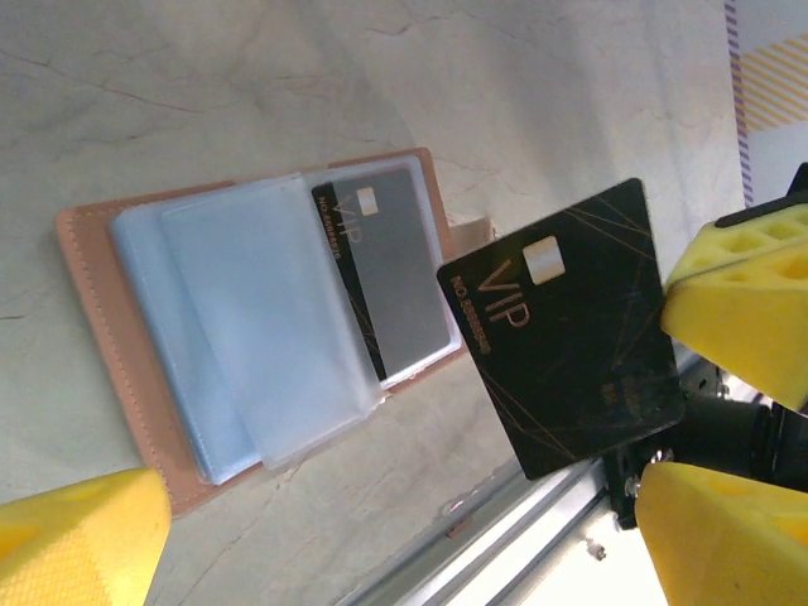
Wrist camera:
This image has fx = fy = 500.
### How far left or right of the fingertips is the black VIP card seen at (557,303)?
0.041 meters right

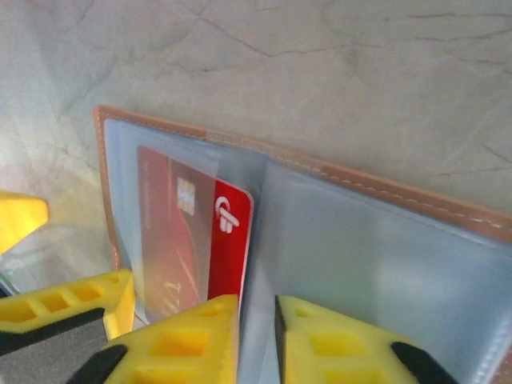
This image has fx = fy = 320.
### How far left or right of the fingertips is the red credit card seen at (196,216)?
0.019 meters left

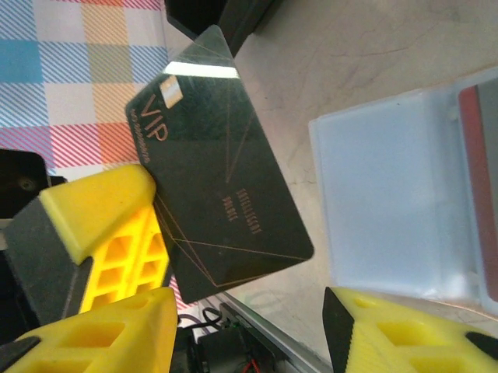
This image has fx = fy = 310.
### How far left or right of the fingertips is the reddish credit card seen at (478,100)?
0.088 meters right

